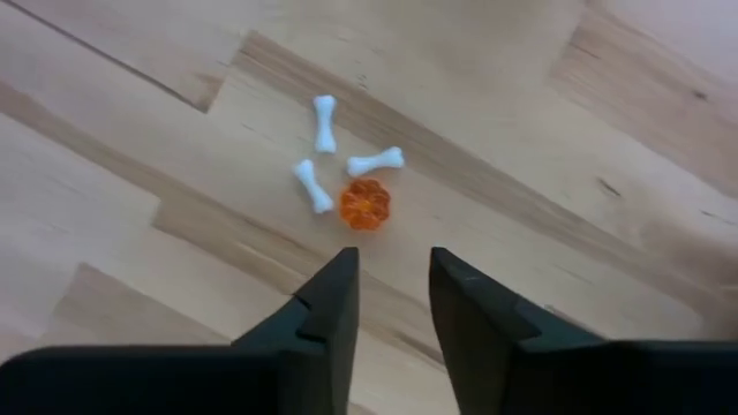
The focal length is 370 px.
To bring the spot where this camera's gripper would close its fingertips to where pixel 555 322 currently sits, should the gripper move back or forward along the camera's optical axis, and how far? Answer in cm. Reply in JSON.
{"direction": "back", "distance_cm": 4.4}

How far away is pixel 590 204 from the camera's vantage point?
0.574ft

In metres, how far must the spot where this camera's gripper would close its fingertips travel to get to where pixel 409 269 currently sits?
0.068

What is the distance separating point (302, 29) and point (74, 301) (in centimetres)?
16.4

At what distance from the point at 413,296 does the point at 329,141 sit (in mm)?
82

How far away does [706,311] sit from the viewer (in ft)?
0.590

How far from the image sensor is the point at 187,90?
167 millimetres

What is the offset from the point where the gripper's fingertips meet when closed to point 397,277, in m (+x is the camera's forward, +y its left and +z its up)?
(0.067, -0.004, -0.016)

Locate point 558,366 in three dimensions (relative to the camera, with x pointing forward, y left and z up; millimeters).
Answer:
(49, -26, -22)

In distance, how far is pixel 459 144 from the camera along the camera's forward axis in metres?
0.172

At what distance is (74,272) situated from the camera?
172mm

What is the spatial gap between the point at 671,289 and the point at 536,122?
4.15 inches

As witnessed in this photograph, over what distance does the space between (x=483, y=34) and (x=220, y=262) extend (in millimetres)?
159

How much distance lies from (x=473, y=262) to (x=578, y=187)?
60 millimetres

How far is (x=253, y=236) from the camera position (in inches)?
6.80

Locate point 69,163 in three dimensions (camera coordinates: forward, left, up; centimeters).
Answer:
(16.8, 13.5, 1.9)

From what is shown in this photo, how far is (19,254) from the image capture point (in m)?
0.171

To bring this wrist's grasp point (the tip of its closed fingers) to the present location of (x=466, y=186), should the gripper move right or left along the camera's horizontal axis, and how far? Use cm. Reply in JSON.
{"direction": "right", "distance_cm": 3.6}

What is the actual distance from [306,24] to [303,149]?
0.055m

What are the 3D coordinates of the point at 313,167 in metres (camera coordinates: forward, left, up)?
(0.170, 0.024, 0.017)

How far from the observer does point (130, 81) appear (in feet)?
0.545

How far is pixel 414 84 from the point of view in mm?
169
